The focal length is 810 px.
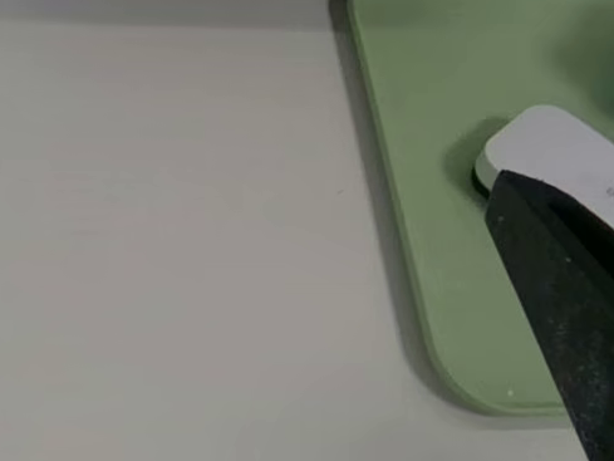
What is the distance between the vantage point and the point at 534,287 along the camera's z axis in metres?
0.117

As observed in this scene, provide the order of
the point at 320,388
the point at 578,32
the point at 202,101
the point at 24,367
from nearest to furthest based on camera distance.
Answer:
1. the point at 24,367
2. the point at 320,388
3. the point at 202,101
4. the point at 578,32

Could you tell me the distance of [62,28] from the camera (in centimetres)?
41.9

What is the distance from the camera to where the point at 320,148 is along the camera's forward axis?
16.81 inches

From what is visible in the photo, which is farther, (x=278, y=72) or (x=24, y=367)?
(x=278, y=72)

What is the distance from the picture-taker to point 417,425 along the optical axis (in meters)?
0.370

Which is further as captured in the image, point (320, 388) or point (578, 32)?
point (578, 32)

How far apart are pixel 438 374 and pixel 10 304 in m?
0.193

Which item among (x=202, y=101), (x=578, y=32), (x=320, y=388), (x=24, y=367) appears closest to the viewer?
(x=24, y=367)

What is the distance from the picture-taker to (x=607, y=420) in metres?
0.101

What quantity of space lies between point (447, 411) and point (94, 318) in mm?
160

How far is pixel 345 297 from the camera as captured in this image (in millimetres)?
390

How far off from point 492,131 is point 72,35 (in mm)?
229

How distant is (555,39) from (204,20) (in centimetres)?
20.5

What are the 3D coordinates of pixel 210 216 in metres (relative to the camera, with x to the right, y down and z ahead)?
(-0.047, -0.007, 0.390)

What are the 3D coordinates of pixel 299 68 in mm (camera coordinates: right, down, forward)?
(-6, -88, 449)

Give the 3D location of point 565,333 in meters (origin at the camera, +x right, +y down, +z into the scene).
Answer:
(0.031, 0.013, 0.110)

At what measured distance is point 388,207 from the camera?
422 millimetres

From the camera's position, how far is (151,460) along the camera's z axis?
327 mm

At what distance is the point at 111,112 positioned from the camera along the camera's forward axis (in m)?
0.402

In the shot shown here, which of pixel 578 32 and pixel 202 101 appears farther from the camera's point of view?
pixel 578 32

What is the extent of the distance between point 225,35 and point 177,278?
151 millimetres

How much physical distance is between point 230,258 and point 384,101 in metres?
0.130
